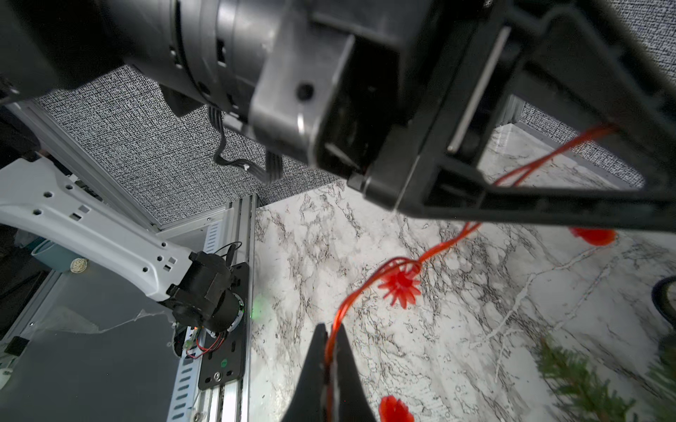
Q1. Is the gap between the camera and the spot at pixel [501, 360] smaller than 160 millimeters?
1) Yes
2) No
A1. 2

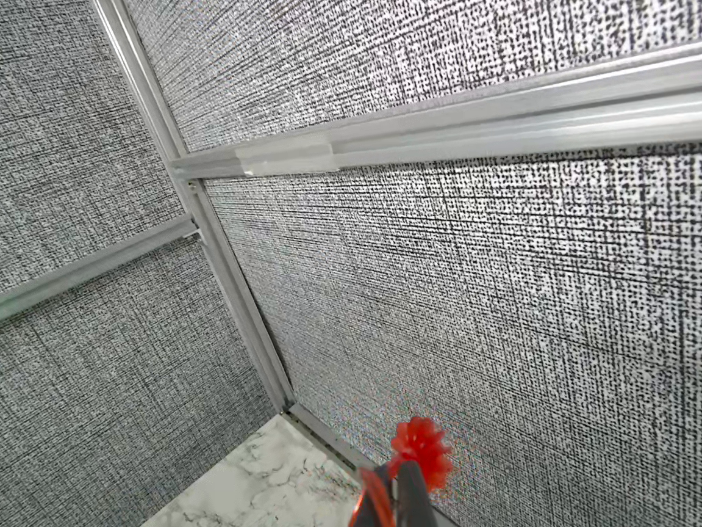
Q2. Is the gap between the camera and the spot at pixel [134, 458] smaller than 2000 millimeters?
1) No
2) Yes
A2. 2

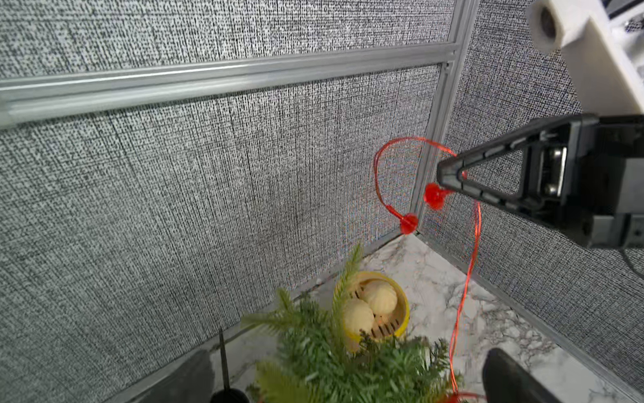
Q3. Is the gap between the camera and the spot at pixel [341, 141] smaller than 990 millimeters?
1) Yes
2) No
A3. 1

